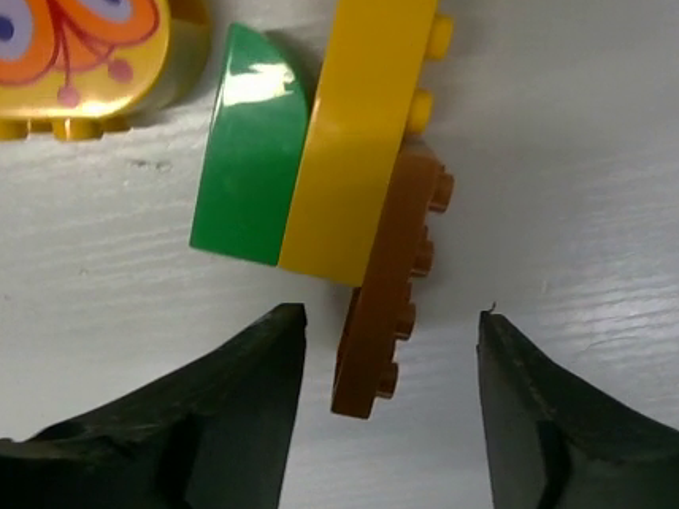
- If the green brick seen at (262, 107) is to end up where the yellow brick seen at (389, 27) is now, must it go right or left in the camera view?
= right
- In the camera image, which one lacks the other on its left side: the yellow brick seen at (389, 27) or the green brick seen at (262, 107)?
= the green brick
